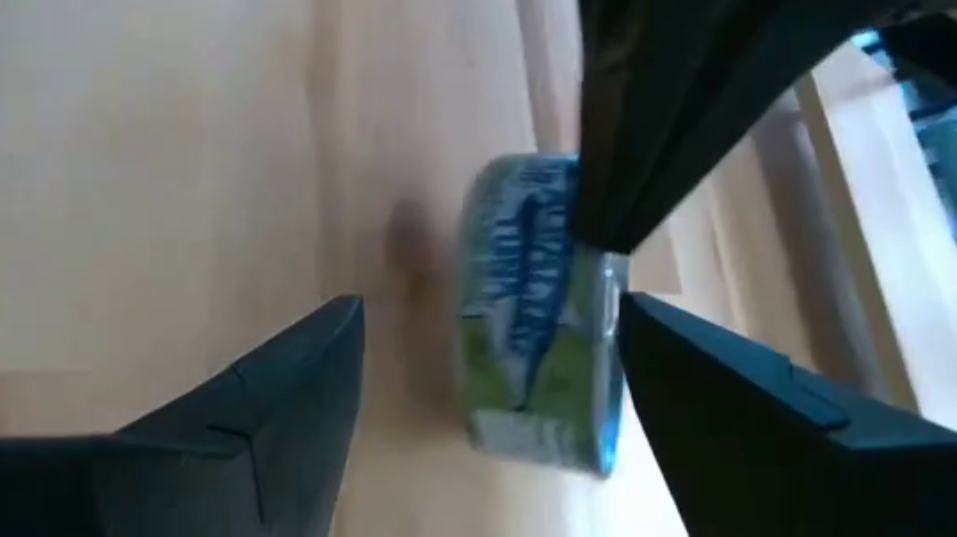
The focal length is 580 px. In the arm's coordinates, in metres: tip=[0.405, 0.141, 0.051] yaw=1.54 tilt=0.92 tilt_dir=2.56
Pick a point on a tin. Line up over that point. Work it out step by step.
Tin: pixel (541, 315)
Going straight down, the gripper lands at: (352, 357)
Error right in the picture ≈ 0.014 m
Error up in the picture ≈ 0.002 m
Picture right, in the arm's axes = (cos(yaw), sin(yaw)) = (cos(1.54), sin(1.54)) = (0.031, 1.000)
Picture up, in the arm's axes = (-sin(yaw), cos(yaw)) = (-1.000, 0.031)
Move = error right * picture right + error up * picture up = 0.014 * (0.031, 1.000) + 0.002 * (-1.000, 0.031) = (-0.002, 0.014) m
Target = tip + move = (0.405, 0.141) + (-0.002, 0.014) = (0.403, 0.155) m
Length of the move = sqrt((-0.002)^2 + 0.014^2) = 0.014 m
Lined up to begin with (within 0.02 m)? 0.014 < 0.02, so yes
